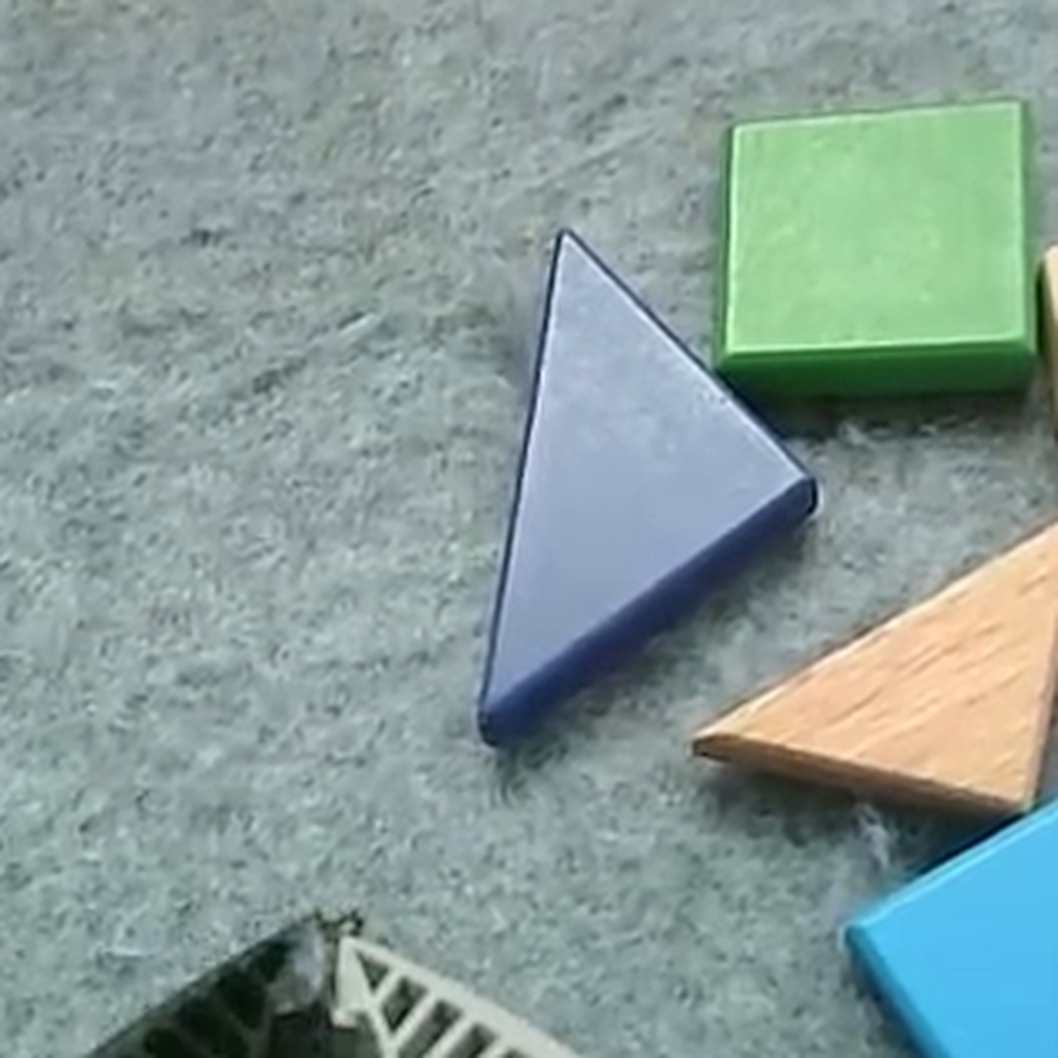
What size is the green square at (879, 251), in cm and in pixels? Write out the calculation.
Physical size ≈ 3.3 cm
Edge pixels: (724, 257), (1032, 246)
Apparent size = √((1032 − 724)² + (257 − 246)²) = 308 px
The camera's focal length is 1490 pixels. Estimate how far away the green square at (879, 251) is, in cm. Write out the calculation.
Distance from the camera = focal length × physical size / apparent size = 1490 × 3.3 / 308 = 16.0 cm
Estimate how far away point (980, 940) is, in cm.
14.4
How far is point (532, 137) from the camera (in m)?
0.20
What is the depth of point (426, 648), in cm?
17.8
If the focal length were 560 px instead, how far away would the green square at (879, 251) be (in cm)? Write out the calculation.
Distance from the camera = focal length × physical size / apparent size = 560 × 3.3 / 308 = 6.0 cm
